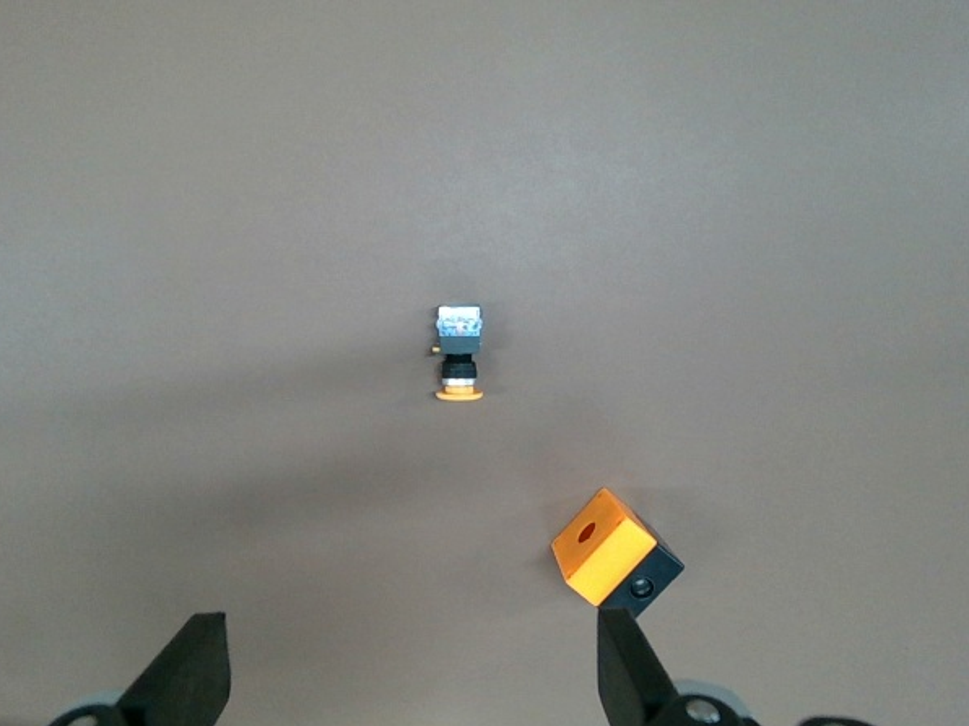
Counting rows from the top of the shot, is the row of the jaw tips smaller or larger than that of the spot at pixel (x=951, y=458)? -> larger
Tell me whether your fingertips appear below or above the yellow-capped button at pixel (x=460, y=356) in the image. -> below
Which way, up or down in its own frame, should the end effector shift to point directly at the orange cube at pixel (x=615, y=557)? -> down
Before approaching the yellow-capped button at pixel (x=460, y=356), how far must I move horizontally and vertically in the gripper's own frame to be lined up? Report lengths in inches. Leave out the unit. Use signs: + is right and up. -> 0.8, 1.9
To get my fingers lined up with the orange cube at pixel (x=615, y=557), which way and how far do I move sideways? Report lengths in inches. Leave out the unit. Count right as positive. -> 5.5
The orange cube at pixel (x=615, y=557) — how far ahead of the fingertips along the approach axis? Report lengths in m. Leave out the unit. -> 0.313
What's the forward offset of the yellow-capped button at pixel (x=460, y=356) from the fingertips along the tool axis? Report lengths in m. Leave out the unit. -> 0.353
